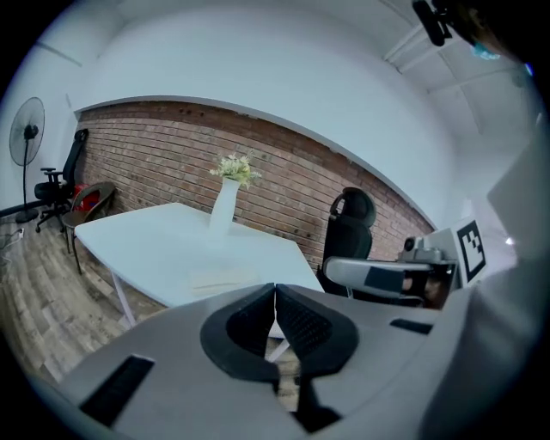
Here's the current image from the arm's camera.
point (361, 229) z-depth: 413 millimeters
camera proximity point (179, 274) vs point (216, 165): Point (179, 274)
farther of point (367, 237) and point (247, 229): Point (247, 229)
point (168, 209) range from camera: 565 millimeters
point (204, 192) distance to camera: 834 millimeters
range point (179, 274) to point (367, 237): 564 millimeters
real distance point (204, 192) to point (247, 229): 427 millimeters
